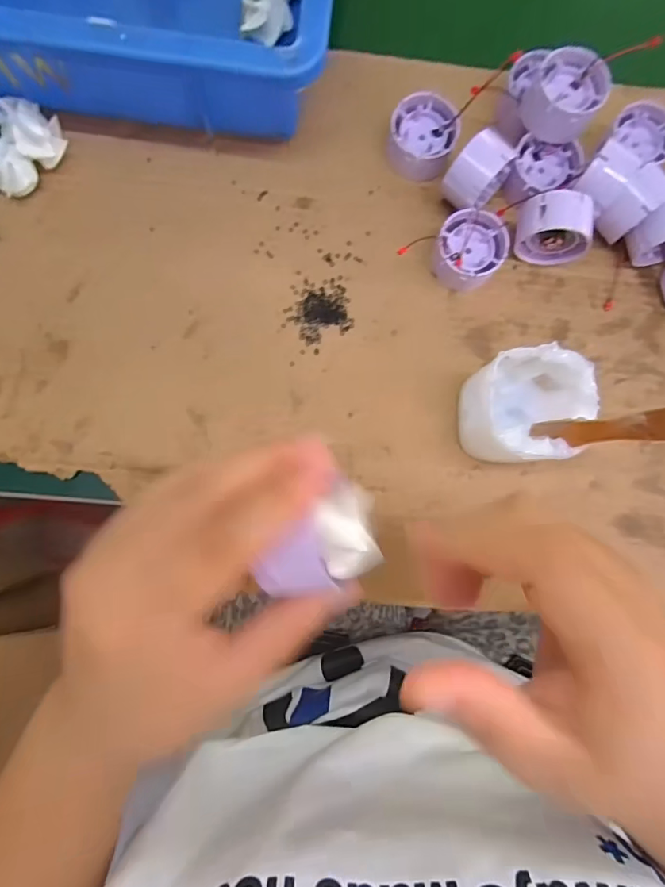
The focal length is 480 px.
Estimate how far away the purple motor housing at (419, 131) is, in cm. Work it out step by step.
Edge pixels: (423, 91), (423, 182)
True size ≈ 6.3 cm
Size in the image = 182 − 91 = 91 px
Distance = focal length × true size / size in the image = 480 × 6.3 / 91 = 33.2 cm
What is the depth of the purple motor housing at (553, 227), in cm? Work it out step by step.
Edge pixels: (515, 227), (594, 227)
True size ≈ 5.3 cm
Size in the image = 594 − 515 = 79 px
Distance = focal length × true size / size in the image = 480 × 5.3 / 79 = 32.2 cm
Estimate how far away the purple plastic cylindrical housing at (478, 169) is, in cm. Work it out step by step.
Edge pixels: (503, 139), (451, 205)
True size ≈ 5.7 cm
Size in the image = √((503 − 451)² + (205 − 139)²) = 84 px
Distance = focal length × true size / size in the image = 480 × 5.7 / 84 = 32.6 cm
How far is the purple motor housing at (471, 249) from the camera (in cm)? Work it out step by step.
Edge pixels: (471, 208), (471, 289)
True size ≈ 5.6 cm
Size in the image = 289 − 208 = 81 px
Distance = focal length × true size / size in the image = 480 × 5.6 / 81 = 33.2 cm
